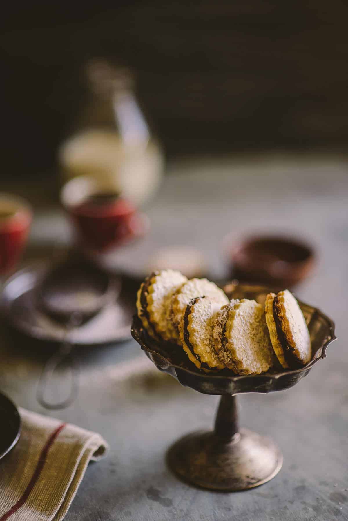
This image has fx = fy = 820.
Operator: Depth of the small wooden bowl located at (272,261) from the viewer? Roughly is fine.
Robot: Roughly 35 in.
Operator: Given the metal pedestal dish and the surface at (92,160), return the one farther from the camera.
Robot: The surface at (92,160).
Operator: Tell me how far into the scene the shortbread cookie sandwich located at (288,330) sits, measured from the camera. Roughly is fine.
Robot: Roughly 22 in.
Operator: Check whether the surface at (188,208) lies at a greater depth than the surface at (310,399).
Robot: Yes.
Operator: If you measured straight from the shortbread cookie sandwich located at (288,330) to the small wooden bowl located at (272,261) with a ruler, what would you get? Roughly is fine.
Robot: Roughly 12 in.
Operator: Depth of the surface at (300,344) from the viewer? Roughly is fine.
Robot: Roughly 23 in.
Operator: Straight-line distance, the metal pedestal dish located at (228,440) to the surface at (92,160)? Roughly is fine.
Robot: Roughly 18 in.
